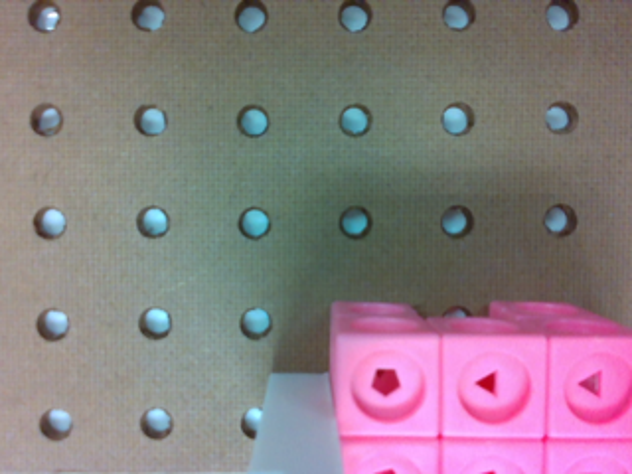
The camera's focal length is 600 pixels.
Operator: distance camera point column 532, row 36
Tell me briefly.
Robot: The camera is separated from point column 532, row 36 by 15.0 centimetres.
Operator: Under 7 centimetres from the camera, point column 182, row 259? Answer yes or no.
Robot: No.
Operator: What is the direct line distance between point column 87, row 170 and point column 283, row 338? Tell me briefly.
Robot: Measured point to point, point column 87, row 170 and point column 283, row 338 are 6.4 centimetres apart.
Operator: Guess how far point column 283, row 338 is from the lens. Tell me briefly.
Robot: The range from the camera to point column 283, row 338 is 15.2 centimetres.
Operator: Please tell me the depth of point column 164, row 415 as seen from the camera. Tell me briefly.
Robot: The distance between the lens and point column 164, row 415 is 15.4 centimetres.
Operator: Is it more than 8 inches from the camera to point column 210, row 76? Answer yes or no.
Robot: No.
